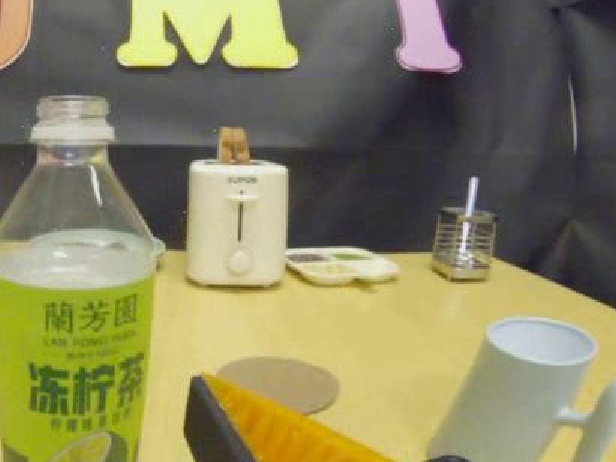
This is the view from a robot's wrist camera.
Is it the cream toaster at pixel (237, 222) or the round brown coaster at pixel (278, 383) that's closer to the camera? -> The round brown coaster is closer to the camera.
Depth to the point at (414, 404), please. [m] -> The depth is 0.328 metres.
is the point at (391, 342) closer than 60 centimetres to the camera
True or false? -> true
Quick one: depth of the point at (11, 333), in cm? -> I'd say 12.9 centimetres.
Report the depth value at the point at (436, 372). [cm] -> 38.9 centimetres.
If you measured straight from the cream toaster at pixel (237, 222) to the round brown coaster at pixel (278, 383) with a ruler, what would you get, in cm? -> Around 26.9 centimetres.
